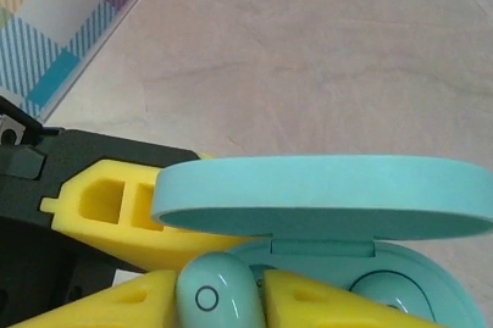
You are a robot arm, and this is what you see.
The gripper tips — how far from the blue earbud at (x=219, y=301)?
Around 14 millimetres.

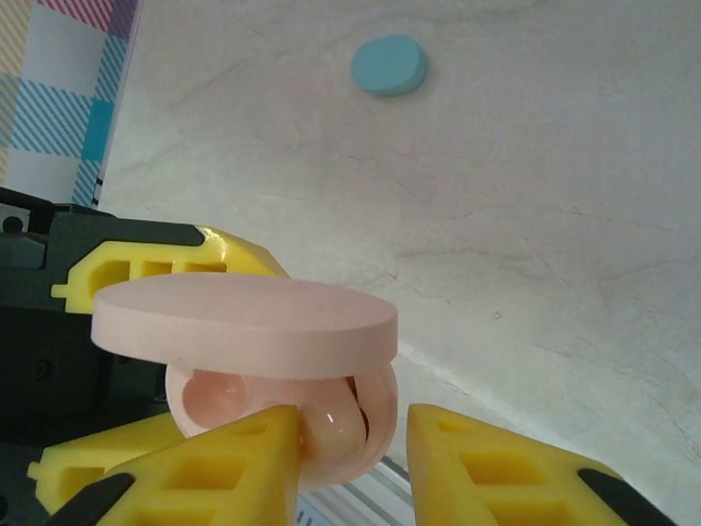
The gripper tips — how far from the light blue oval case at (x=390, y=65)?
Around 309 millimetres.

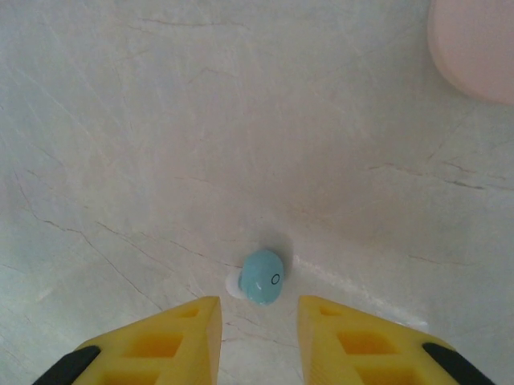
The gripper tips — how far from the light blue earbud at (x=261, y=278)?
Around 23 millimetres.

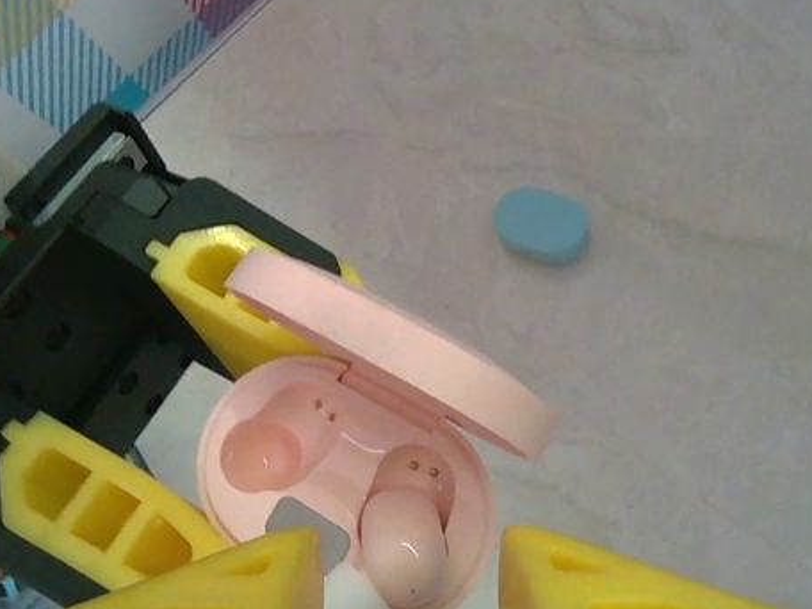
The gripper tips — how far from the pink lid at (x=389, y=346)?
Around 29 millimetres.

